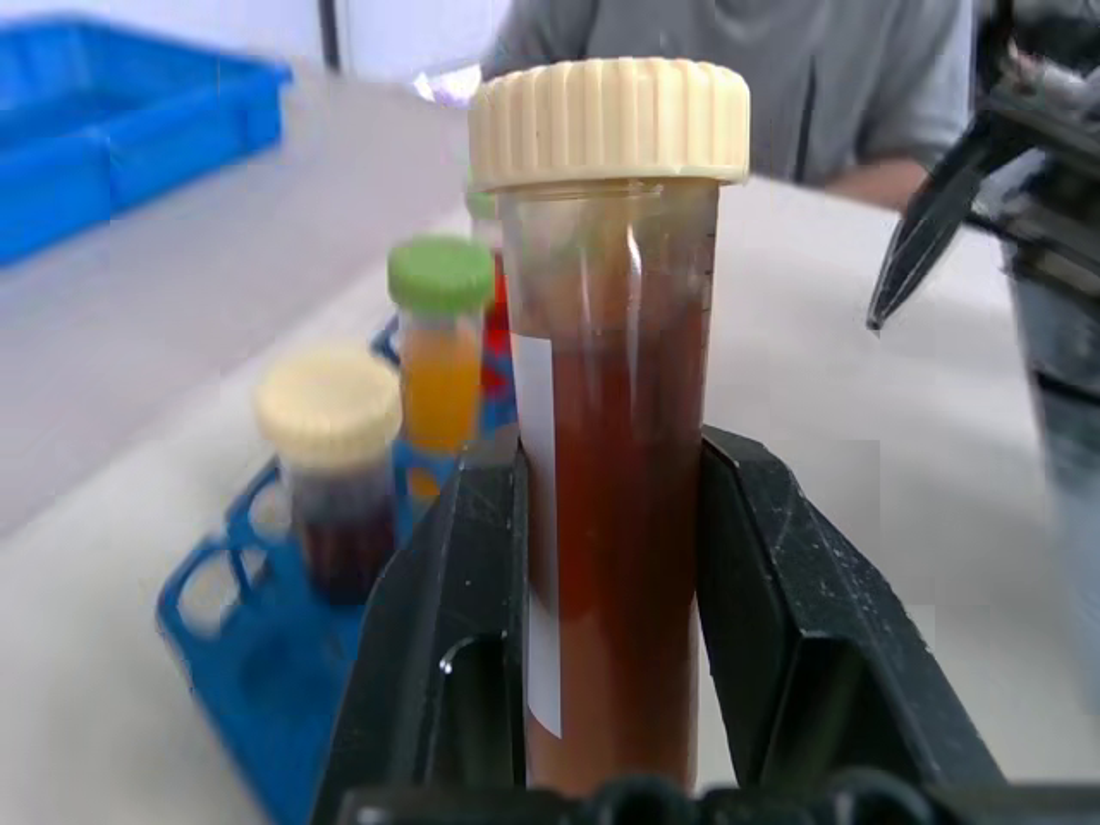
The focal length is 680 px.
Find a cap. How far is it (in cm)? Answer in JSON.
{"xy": [616, 119], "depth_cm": 6.9}
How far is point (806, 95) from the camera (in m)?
0.74
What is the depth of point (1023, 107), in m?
0.19
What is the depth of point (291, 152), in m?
0.56
